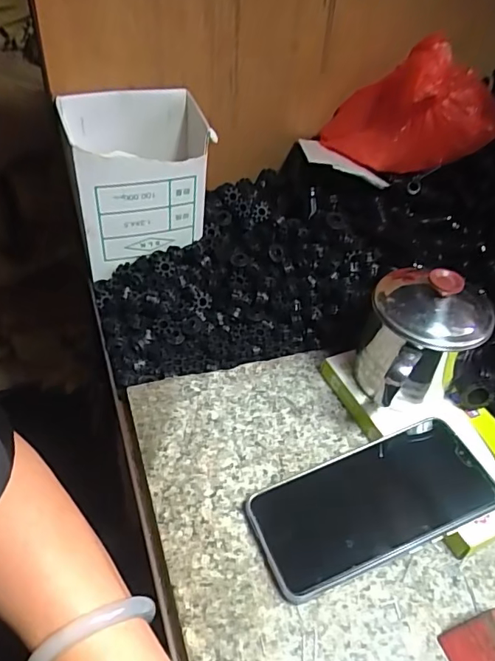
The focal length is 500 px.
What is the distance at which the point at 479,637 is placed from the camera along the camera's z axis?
278mm

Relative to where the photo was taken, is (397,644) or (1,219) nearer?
(397,644)

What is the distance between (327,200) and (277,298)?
5.14 inches

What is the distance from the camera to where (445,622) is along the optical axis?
0.977 feet

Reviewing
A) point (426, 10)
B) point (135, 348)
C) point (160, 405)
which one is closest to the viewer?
point (160, 405)

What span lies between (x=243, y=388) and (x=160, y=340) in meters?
0.091

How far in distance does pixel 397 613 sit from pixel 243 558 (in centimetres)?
9.9

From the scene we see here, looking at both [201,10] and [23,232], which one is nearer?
[201,10]

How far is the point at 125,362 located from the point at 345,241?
23.3cm

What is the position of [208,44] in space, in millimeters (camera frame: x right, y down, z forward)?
(-34, -238, 438)

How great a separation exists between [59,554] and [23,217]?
82.6 centimetres

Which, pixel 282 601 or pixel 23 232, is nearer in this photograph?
pixel 282 601

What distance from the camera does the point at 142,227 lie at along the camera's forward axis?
47.7cm

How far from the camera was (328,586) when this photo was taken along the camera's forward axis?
11.62 inches

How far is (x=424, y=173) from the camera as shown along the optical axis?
0.530m

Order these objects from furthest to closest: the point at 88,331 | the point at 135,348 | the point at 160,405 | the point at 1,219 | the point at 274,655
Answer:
the point at 88,331 → the point at 1,219 → the point at 135,348 → the point at 160,405 → the point at 274,655

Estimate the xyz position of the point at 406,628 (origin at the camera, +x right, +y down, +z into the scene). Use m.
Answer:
(0.096, 0.180, 0.293)

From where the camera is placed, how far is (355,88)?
0.535 m

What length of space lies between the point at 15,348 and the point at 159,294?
900 mm

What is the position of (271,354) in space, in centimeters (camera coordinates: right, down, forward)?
(2.1, 2.3, 45.0)

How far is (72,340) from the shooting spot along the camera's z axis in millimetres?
1211

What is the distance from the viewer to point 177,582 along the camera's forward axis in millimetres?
299

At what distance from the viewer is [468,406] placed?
15.48 inches
